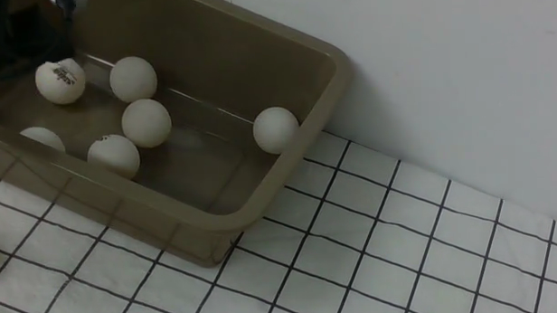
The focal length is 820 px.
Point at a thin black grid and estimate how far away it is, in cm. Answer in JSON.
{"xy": [518, 231], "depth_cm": 69.7}
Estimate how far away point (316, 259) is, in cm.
64.7
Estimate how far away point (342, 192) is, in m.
0.695
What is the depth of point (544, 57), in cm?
60.8
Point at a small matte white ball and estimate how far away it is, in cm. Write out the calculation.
Location: (132, 74)
Endpoints: (110, 80), (157, 80)
Apparent size = 157 - 110 = 47 px
Physical size ~ 4.0 cm
Depth = focal length * physical size / apparent size = 820 * 4.0 / 47 = 69.8 cm
